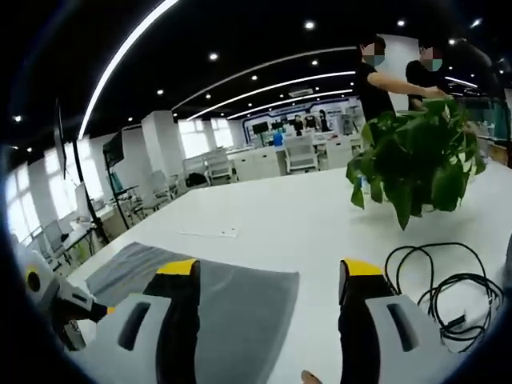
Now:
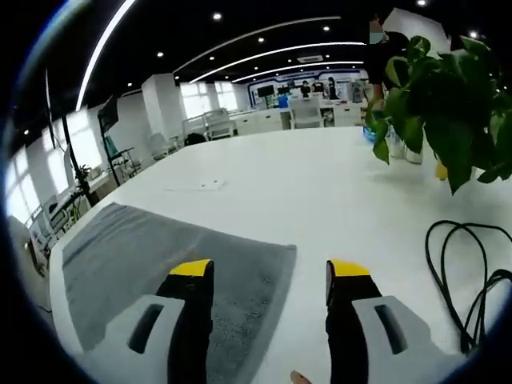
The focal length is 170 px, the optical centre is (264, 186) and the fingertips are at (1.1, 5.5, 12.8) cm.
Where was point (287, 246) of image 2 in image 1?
[293, 273]
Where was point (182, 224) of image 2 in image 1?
[215, 263]
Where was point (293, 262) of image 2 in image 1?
[297, 285]
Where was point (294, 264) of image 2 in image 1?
[298, 287]
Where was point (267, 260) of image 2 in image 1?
[277, 285]
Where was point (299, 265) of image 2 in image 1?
[302, 287]
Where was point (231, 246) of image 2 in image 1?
[252, 276]
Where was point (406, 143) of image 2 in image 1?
[372, 196]
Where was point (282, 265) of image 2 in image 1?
[289, 288]
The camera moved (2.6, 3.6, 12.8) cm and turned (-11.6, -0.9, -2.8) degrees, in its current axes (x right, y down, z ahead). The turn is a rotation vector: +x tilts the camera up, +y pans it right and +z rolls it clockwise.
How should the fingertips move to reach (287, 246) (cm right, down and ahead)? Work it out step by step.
In image 1: (293, 273)
Lens distortion: too large to triangulate
Estimated depth ≈ 20.4 cm
Right of the camera ≈ 2.9 cm
Down from the camera ≈ 7.5 cm
Offset = (right, down, depth) - fingertips = (2.9, 7.5, 20.4) - (1.1, 5.5, 12.8) = (1.8, 2.0, 7.6) cm
Between the fingers? no
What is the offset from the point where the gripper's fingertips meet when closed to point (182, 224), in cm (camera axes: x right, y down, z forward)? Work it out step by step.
In image 1: (215, 263)
Lens distortion: small
Without the rotation = (215, 263) rotated by (11.6, 0.9, 2.8) degrees = (218, 222)
Shift in x = 218 - 182 = 36 px
Pixels from centre = 218 - 264 = -46 px
Depth = (focal length · move right - pixels from centre · move ahead) / shift = (170 · 2.6 - (-46) · 12.8) / 36 = (442 - (-588.8)) / 36 = 1030.8 / 36 = 28.6 cm
Right of the camera ≈ -15.4 cm
Down from the camera ≈ 7.1 cm
Offset = (right, down, depth) - fingertips = (-15.4, 7.1, 28.6) - (1.1, 5.5, 12.8) = (-16.5, 1.6, 15.8) cm
Between the fingers? no
